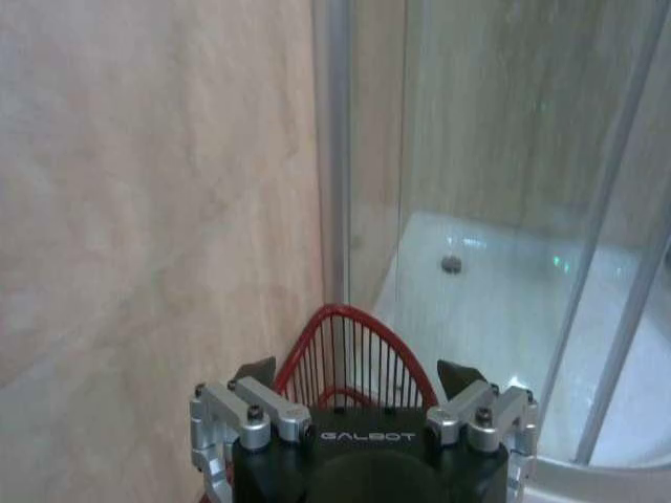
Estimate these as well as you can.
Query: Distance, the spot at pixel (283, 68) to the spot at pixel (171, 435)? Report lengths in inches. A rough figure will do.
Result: 13
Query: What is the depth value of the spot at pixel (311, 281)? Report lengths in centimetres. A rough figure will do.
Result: 58
